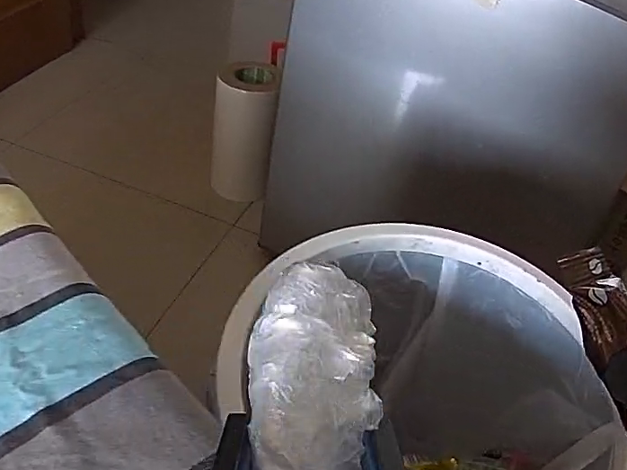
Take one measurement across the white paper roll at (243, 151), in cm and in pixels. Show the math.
Actual span ≈ 27.3 cm
Opposite edges: (241, 201), (248, 62)
Span in pixels = √((248 − 241)² + (201 − 62)²) = 139 px
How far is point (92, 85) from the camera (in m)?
1.341
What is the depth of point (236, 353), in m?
0.271
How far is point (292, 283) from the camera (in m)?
0.123
